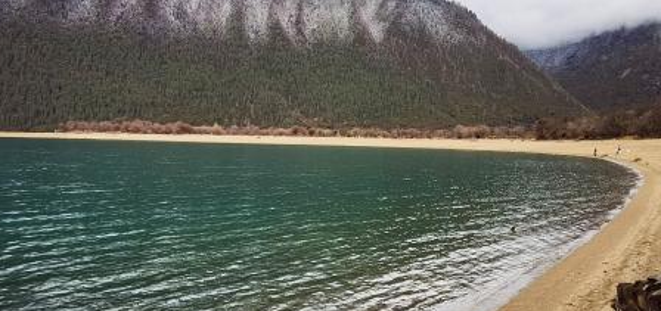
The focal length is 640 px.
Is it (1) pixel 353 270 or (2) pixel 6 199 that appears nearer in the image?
(1) pixel 353 270

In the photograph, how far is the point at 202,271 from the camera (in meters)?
21.8

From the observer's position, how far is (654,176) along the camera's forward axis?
184 ft

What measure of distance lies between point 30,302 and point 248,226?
47.9 feet

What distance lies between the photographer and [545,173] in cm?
6656

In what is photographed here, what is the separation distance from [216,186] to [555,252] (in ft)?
110

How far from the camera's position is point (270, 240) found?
1092 inches

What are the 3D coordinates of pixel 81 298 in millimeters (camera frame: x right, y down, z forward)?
(-7143, 4112, 18453)

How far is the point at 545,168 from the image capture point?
73552 millimetres

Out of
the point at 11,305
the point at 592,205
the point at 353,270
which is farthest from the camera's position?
the point at 592,205

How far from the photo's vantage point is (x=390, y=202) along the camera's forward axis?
41.9 meters

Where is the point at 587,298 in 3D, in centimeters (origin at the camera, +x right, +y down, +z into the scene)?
(639, 355, 1595)

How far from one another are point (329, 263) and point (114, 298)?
25.4 feet

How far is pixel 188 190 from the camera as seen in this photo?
49.5 m

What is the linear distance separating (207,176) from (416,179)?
20656mm

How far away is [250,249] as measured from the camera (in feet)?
84.5

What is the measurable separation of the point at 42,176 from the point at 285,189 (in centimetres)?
2674

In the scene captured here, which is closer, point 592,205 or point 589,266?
point 589,266

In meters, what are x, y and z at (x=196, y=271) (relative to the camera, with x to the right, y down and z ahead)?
(-4.55, 3.97, 21.86)

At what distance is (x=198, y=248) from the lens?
1028 inches

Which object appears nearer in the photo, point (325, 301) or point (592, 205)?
point (325, 301)

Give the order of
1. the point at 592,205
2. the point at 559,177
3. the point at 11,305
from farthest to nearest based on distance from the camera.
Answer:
the point at 559,177 → the point at 592,205 → the point at 11,305

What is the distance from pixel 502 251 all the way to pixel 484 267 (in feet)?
10.4
